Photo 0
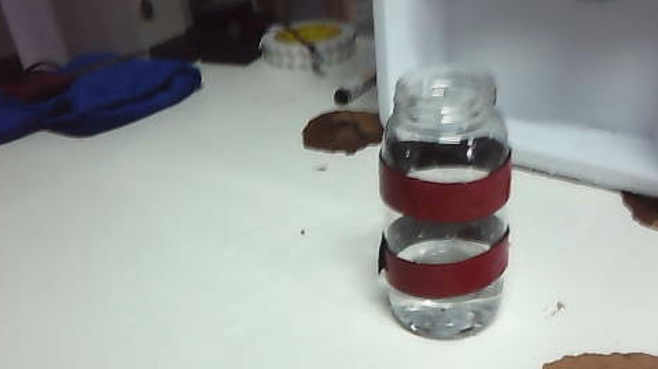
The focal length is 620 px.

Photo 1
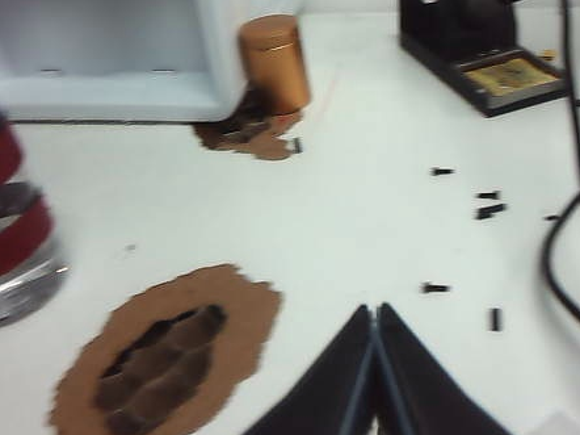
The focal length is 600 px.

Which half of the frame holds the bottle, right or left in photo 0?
Right

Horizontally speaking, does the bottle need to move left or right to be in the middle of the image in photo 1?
Right

